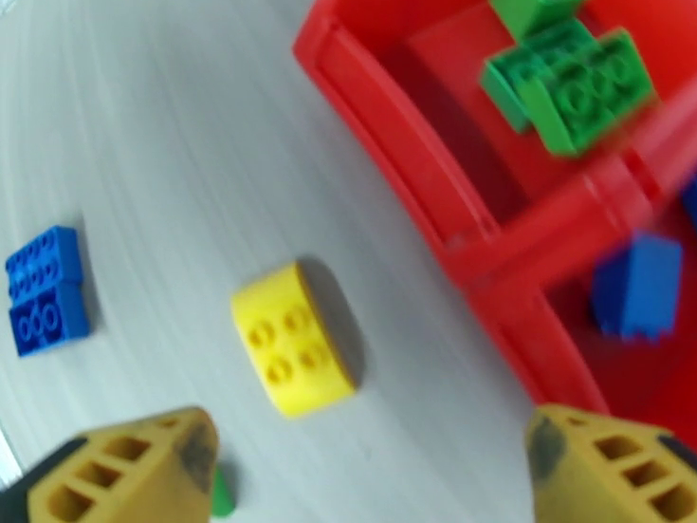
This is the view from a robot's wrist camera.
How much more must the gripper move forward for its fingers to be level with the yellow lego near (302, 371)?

I'd say 5.0 centimetres.

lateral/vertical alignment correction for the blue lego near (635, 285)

10.1 centimetres right and 0.7 centimetres up to line up with the blue lego near (635, 285).

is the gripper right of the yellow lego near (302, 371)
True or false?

True

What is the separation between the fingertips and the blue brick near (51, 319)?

I'd put it at 19.5 centimetres.

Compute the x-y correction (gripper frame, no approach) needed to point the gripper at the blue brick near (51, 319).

The sideways and vertical offset from the gripper's axis to the blue brick near (51, 319) is 18.3 centimetres left and 2.8 centimetres down.

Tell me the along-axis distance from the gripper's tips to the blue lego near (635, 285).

I'd say 5.0 centimetres.

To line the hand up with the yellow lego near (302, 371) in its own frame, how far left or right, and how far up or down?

The sideways and vertical offset from the gripper's axis to the yellow lego near (302, 371) is 3.1 centimetres left and 3.0 centimetres down.

